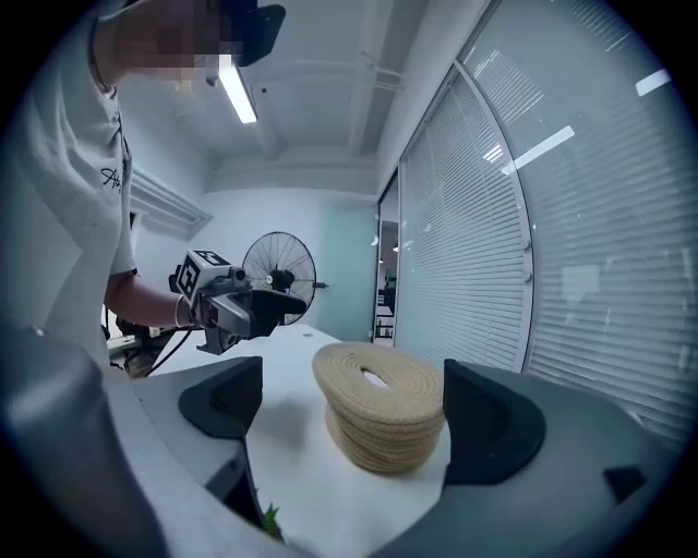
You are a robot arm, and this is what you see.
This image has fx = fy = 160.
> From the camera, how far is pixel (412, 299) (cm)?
Looks like 115.2 cm.
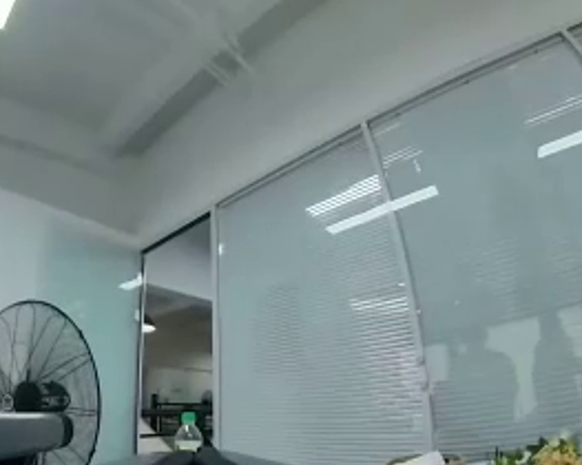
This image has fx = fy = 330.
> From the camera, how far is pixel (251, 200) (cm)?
Looks like 207.3 cm.
